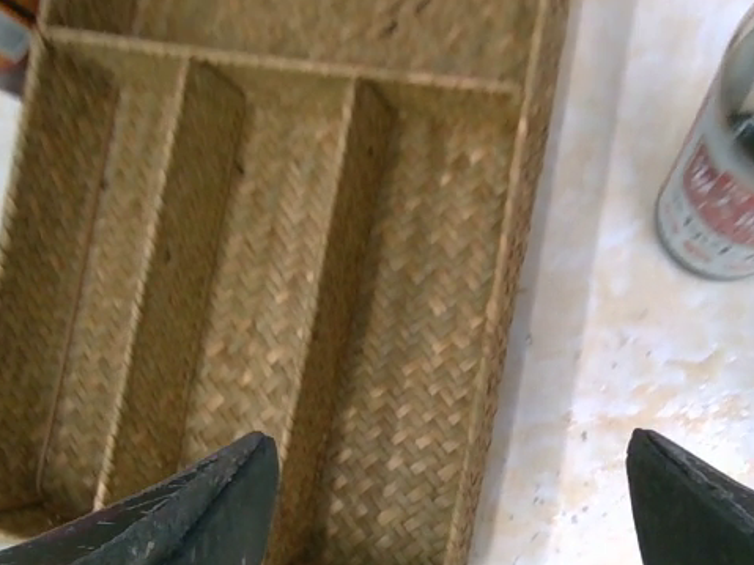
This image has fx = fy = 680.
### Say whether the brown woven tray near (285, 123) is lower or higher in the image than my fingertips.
Higher.

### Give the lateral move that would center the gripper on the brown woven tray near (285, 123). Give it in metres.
Left by 0.098 metres.

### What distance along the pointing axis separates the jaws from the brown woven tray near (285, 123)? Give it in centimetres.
~26.0 centimetres.

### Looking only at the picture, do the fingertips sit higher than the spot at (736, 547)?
Yes.

